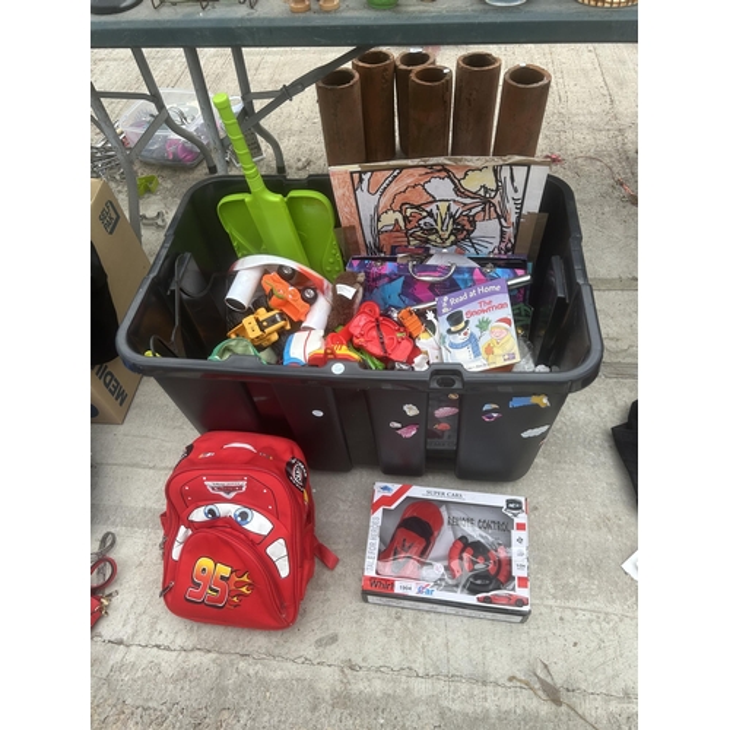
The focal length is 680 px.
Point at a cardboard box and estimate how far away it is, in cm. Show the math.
Pixel: (123, 292)
Edge pixels: (105, 181), (114, 421)
Size in pixels = sqrt((114 - 105)^2 + (421 - 181)^2) = 240 px
Physical size: about 48.4 cm
Depth = focal length * physical size / size in pixels = 680 * 48.4 / 240 = 137.1 cm
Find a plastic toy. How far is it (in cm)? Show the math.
Pixel: (380, 336)
Edge pixels: (351, 320), (415, 356)
Size in pixels = sqrt((415 - 351)^2 + (356 - 320)^2) = 73 px
Physical size: about 12.2 cm
Depth = focal length * physical size / size in pixels = 680 * 12.2 / 73 = 113.6 cm
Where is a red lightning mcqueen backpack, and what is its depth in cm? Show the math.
Pixel: (240, 532)
Edge pixels: (237, 625), (243, 432)
Size in pixels = sqrt((243 - 237)^2 + (625 - 432)^2) = 193 px
Physical size: about 30.9 cm
Depth = focal length * physical size / size in pixels = 680 * 30.9 / 193 = 108.9 cm
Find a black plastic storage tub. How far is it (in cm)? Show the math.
Pixel: (349, 390)
Edge pixels: (121, 329), (586, 386)
Size in pixels = sqrt((586 - 121)^2 + (386 - 329)^2) = 468 px
Physical size: about 77.3 cm
Depth = focal length * physical size / size in pixels = 680 * 77.3 / 468 = 112.3 cm
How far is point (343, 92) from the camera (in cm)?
123.3
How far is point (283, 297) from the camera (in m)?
1.197
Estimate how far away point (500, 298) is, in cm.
110.9
